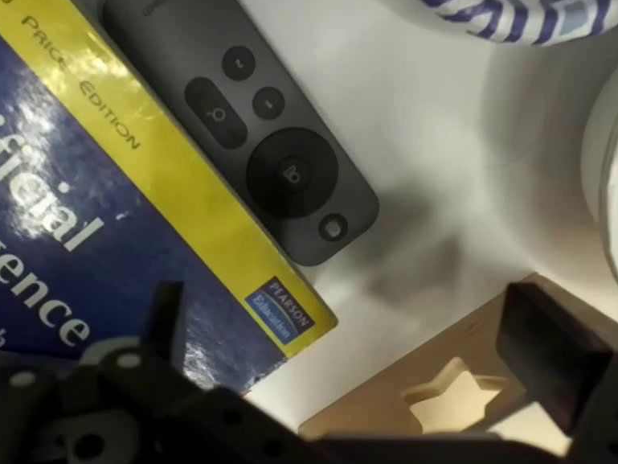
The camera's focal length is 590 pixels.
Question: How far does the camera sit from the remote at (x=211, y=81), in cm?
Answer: Roughly 23 cm.

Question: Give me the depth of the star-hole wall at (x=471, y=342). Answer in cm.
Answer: 28 cm or so.

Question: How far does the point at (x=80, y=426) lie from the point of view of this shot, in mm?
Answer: The point at (x=80, y=426) sits about 107 mm away.

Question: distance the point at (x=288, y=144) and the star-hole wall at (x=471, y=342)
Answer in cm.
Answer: The distance is about 12 cm.

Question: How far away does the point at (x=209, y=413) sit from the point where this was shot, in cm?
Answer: Approximately 9 cm.

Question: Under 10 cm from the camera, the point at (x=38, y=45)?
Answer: No.

